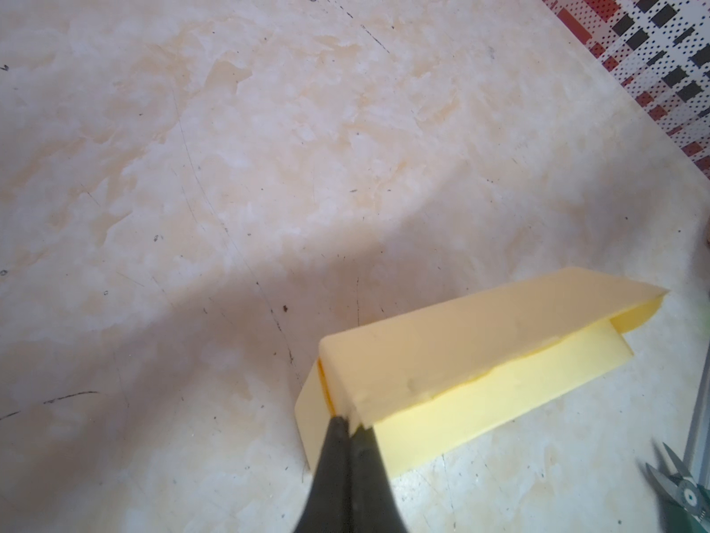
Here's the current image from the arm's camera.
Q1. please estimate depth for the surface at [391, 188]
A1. 268 millimeters from the camera.

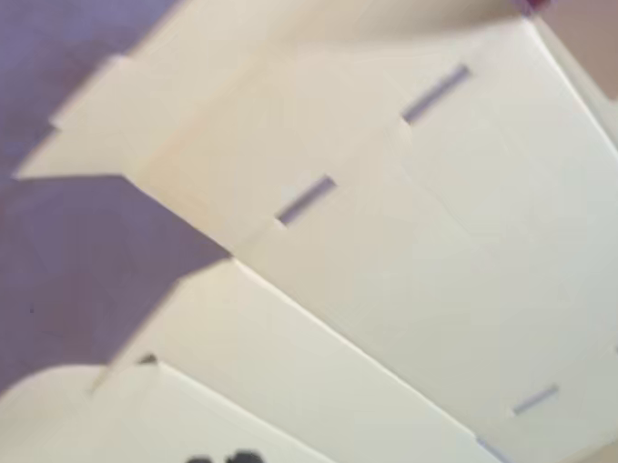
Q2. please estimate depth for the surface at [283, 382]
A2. 217 millimeters from the camera.

